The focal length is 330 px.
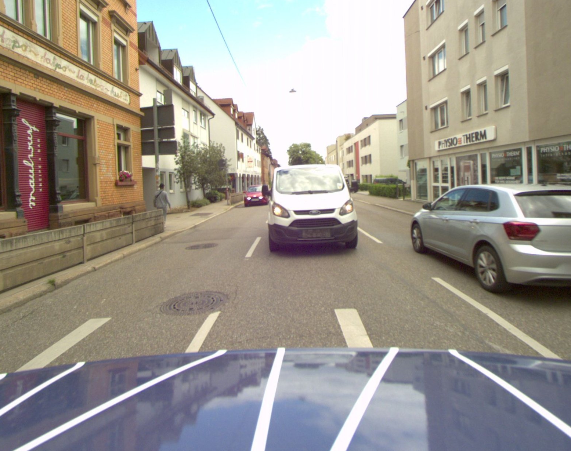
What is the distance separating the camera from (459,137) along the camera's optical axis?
1447 cm

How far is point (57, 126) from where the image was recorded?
8.24 metres

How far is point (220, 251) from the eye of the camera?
8662 mm

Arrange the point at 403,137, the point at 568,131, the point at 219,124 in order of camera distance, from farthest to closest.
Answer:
the point at 219,124, the point at 403,137, the point at 568,131

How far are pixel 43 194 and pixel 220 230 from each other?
5.86 metres

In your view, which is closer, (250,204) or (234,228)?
(234,228)

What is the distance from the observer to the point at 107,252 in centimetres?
779

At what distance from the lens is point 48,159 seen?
8233 mm

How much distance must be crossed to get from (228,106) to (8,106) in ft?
119

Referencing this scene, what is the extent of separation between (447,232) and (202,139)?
2717cm

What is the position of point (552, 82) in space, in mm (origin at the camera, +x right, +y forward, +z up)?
(7678, 9250, 4106)

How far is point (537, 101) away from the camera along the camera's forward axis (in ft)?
32.3

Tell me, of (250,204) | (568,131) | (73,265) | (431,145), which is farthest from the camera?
(250,204)

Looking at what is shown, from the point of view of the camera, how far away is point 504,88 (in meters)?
11.7

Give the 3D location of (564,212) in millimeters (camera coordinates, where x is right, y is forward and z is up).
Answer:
(2878, 3494, 146)

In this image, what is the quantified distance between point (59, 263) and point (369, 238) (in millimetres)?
7368

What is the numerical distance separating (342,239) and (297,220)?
1.02 metres

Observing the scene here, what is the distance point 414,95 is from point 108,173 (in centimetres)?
1719

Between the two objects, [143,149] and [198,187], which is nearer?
[143,149]

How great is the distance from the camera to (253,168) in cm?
5518

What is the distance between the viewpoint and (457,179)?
1558cm

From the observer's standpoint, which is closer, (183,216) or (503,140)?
(503,140)

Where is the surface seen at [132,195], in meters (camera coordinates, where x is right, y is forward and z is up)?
(-5.80, 12.54, 1.15)
